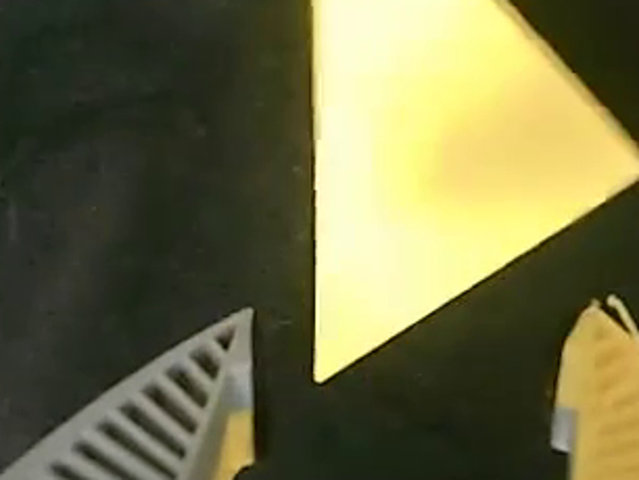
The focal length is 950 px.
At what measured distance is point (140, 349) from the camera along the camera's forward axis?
17.8 centimetres

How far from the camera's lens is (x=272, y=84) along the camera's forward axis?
0.465ft

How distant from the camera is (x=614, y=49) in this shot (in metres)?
0.134

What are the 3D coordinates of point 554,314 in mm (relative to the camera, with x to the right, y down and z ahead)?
(41, 13, 165)

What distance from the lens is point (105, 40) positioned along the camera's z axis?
0.139m

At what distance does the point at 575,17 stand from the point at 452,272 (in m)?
0.048

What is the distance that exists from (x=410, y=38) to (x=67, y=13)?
50 mm

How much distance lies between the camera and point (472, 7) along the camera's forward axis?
130 mm

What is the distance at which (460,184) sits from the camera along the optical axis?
0.148 metres

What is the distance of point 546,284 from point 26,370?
99mm

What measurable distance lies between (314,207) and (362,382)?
0.042 meters

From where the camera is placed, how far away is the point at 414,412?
7.22 inches

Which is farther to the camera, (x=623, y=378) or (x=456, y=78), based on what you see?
(x=456, y=78)

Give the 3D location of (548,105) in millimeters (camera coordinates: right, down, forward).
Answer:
(33, -20, 138)

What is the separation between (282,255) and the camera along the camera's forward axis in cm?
16.2

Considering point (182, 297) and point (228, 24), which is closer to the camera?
point (228, 24)

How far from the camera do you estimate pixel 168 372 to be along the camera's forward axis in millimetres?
112

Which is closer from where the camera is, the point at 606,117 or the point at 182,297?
the point at 606,117

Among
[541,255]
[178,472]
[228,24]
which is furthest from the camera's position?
[541,255]

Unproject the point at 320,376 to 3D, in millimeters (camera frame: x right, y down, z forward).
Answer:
(0, 26, 179)

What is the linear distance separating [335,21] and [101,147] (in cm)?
4.4

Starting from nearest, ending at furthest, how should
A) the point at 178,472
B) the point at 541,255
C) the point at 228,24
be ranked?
the point at 178,472 → the point at 228,24 → the point at 541,255
